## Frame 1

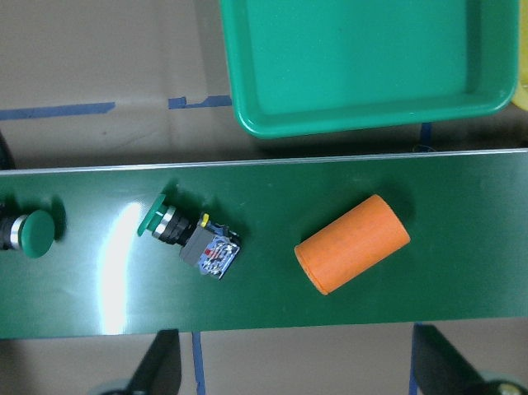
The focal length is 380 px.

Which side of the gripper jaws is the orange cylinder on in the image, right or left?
Right
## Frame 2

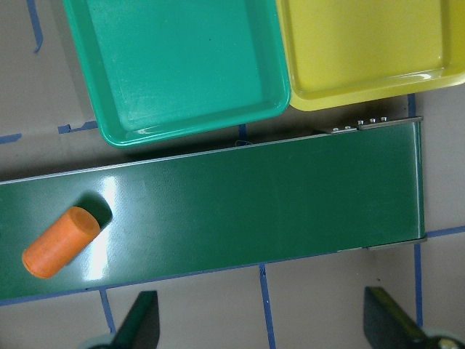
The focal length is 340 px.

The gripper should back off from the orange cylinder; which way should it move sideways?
Right
